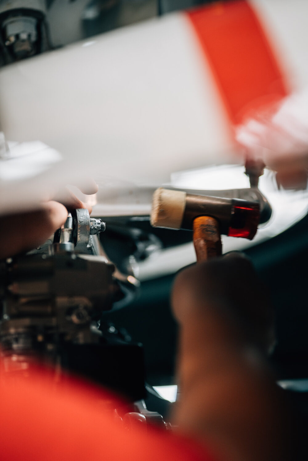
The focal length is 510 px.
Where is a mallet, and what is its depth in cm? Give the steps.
Location: (205, 218)
Edge pixels: (152, 208), (257, 227)
Span in the image = √((257 − 152)² + (227 − 208)²) = 107 px
Physical span ≈ 10.0 cm
Distance from the camera = focal length × physical span ÷ span in the image = 510 × 10.0 ÷ 107 = 47.7 cm
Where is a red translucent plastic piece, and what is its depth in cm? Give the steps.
Location: (244, 222)
Edge pixels: (237, 236), (251, 206)
Span in the image = √((251 − 237)² + (236 − 206)²) = 33 px
Physical span ≈ 3.1 cm
Distance from the camera = focal length × physical span ÷ span in the image = 510 × 3.1 ÷ 33 = 47.9 cm
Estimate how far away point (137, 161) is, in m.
0.531
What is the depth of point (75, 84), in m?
0.491
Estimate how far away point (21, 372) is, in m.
0.389
